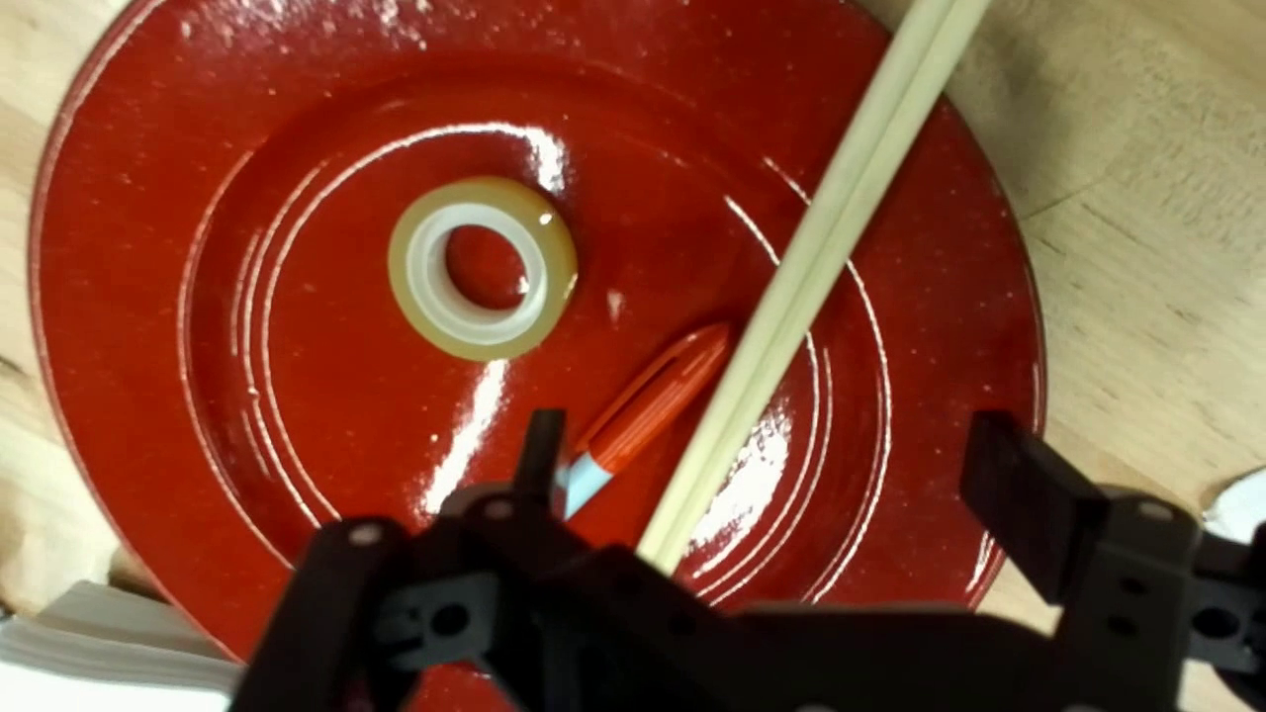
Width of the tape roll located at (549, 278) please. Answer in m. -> About 0.050 metres.
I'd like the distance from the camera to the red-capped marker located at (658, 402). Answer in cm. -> The red-capped marker located at (658, 402) sits about 19.0 centimetres away.
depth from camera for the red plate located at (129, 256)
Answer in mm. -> Maybe 189 millimetres.
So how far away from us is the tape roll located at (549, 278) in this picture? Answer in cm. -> 17.9 centimetres from the camera.
